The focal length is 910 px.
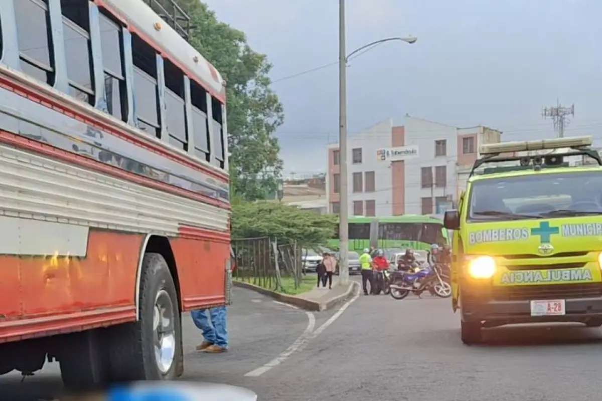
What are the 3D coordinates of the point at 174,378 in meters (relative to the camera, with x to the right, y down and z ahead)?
(-1.08, 1.51, 7.73)

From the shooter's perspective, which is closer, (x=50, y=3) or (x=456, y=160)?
(x=50, y=3)

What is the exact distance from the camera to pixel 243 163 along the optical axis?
149ft

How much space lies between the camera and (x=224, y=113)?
409 inches

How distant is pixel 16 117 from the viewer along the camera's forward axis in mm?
4828

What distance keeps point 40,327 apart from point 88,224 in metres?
0.96

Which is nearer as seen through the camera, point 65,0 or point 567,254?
point 65,0

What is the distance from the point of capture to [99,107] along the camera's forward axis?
6.14m

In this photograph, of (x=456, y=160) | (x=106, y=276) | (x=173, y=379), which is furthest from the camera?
(x=456, y=160)

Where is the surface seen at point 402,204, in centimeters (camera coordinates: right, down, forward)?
(885, 37, 7950)

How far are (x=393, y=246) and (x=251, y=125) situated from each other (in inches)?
605

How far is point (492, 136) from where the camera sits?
75.1 meters

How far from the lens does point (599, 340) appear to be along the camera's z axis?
11336mm

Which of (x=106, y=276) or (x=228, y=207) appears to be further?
(x=228, y=207)

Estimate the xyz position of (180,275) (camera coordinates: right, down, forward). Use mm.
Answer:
(-1061, 663, 8023)

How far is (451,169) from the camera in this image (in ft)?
251

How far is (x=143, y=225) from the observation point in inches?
274

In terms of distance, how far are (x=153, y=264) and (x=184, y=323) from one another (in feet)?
30.6

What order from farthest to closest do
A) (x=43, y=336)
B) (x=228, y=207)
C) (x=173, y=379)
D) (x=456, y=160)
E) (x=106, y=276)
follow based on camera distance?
(x=456, y=160), (x=228, y=207), (x=173, y=379), (x=106, y=276), (x=43, y=336)

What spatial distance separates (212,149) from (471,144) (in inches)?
2646

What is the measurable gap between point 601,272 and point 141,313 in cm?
573

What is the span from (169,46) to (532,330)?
752 cm

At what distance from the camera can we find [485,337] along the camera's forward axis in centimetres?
1232
